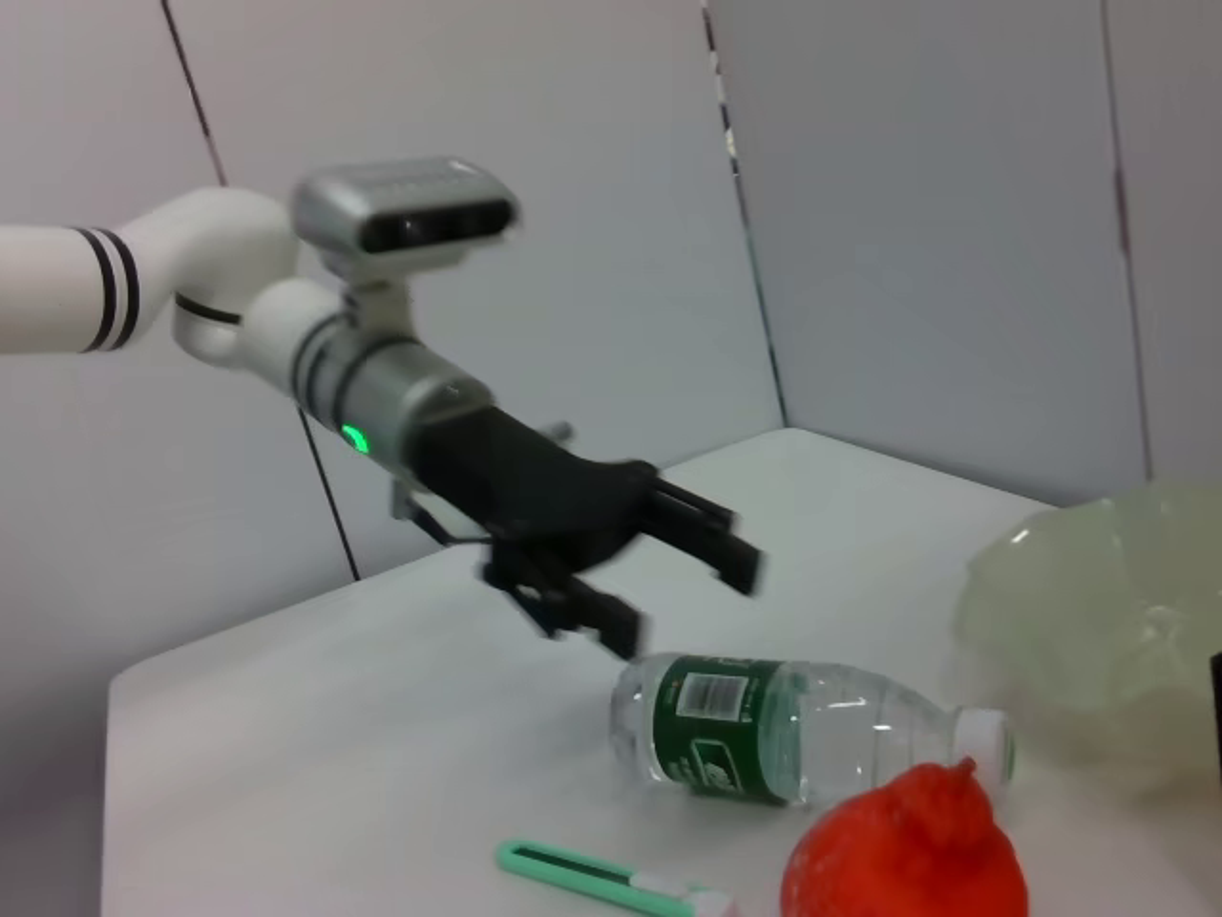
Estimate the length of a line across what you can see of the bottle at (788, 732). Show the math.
True size ≈ 18.1 cm
Endpoints: (612, 721), (1012, 747)
Size in pixels = √((1012 - 612)² + (747 - 721)²) = 401 px
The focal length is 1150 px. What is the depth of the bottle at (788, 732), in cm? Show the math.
Distance from the camera = focal length · true size / size in pixels = 1150 · 18.1 / 401 = 51.9 cm
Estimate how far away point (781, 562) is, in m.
0.778
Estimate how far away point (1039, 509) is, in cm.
76.7
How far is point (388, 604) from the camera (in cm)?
86.9
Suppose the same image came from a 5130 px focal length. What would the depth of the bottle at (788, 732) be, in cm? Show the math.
Distance from the camera = focal length · true size / size in pixels = 5130 · 18.1 / 401 = 231.6 cm
